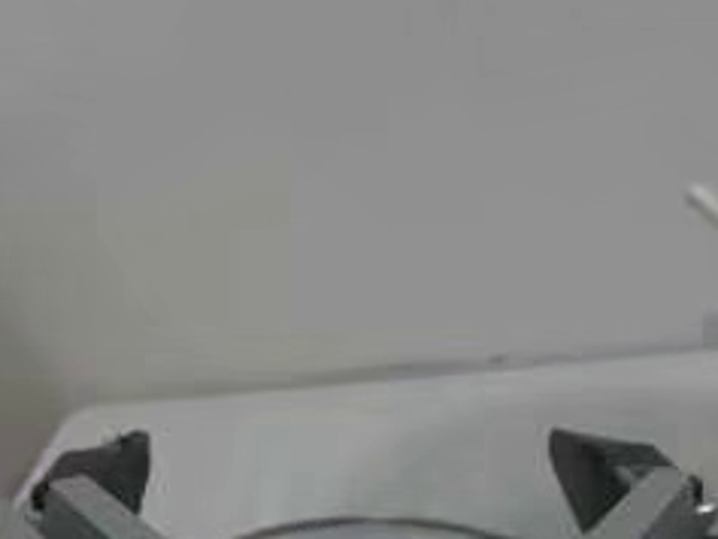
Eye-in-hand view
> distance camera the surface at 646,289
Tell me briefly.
Relative to the camera, the surface at 646,289 sits at a depth of 730 millimetres.
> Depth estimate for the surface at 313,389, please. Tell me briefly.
Measured from the camera, the surface at 313,389 is 731 millimetres away.
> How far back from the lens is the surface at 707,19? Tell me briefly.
Seen from the camera, the surface at 707,19 lies at a depth of 670 millimetres.
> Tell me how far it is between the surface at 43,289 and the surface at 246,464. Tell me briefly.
The straight-line distance between the surface at 43,289 and the surface at 246,464 is 211 millimetres.
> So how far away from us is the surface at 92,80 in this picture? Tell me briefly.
The surface at 92,80 is at a depth of 670 millimetres.
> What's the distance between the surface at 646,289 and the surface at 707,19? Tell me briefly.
The straight-line distance between the surface at 646,289 and the surface at 707,19 is 192 millimetres.
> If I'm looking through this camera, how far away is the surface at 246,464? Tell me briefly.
The surface at 246,464 lies at roughly 636 millimetres from the camera.
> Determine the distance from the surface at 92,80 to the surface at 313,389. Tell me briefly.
From the surface at 92,80 to the surface at 313,389 it is 270 millimetres.
